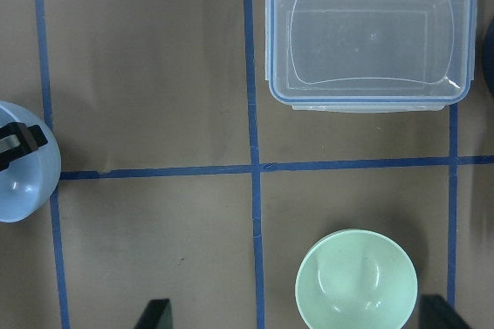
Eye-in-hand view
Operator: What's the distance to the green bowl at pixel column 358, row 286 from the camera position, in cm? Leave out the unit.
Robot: 49.8
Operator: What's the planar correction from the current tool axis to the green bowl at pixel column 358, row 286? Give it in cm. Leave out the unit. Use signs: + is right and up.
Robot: [+10.4, -13.5]
